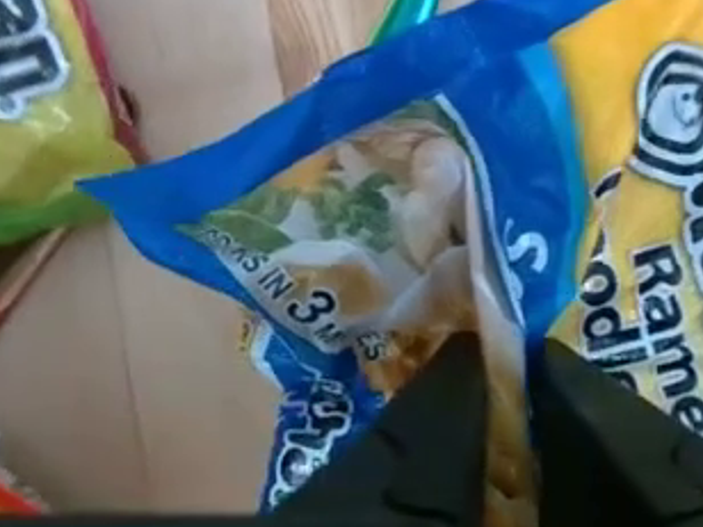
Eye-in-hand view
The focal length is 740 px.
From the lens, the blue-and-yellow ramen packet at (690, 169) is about 10.5 cm away.
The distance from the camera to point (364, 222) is 10.2 cm.
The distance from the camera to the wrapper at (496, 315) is 9.5 cm.
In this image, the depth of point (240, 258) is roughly 10.5 cm.
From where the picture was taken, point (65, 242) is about 16.9 cm away.
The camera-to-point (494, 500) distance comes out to 9.3 cm.
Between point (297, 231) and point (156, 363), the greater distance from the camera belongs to point (156, 363).
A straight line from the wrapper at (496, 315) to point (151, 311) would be 9.3 cm long.
